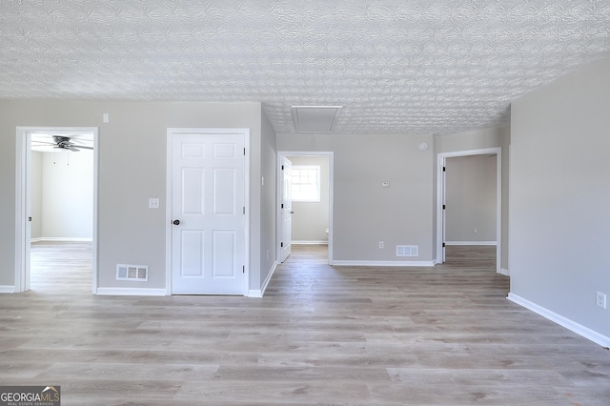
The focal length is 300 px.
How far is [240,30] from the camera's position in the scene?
6.75 feet

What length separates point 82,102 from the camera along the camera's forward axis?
3.58m

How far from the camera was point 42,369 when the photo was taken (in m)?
2.02

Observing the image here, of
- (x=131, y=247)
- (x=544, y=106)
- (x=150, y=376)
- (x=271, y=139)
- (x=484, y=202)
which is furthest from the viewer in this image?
(x=484, y=202)

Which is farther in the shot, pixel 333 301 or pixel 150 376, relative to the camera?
pixel 333 301

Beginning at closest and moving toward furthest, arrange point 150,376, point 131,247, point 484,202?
point 150,376
point 131,247
point 484,202

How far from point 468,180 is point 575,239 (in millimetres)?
5402

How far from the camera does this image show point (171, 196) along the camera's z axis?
3576 mm

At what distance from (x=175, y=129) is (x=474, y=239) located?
733 centimetres

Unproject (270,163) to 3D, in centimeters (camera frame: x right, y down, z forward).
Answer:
(-53, -60, 453)

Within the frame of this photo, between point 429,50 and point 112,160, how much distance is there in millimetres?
3569

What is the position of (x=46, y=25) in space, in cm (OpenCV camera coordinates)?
(-175, -120, 202)

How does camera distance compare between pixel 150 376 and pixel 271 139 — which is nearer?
pixel 150 376

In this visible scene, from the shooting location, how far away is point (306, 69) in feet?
8.66

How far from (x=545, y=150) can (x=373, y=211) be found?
270cm

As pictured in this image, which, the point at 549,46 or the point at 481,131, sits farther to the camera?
the point at 481,131

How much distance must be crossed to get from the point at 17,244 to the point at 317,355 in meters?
3.88

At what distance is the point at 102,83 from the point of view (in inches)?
119

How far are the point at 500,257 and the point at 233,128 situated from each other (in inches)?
180

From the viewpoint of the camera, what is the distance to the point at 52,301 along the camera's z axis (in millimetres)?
3338

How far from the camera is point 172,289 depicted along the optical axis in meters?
3.60

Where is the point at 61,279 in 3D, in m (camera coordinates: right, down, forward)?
(-3.43, 1.08, 4.22)

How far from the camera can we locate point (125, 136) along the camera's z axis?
3.59 m
